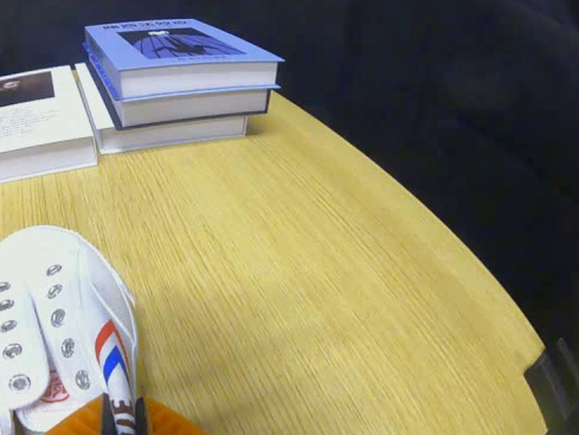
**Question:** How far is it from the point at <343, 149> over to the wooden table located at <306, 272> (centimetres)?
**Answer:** 19.6 cm

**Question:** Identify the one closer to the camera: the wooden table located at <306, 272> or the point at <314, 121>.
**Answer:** the wooden table located at <306, 272>

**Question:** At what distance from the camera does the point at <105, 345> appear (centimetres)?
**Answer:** 13.2 cm

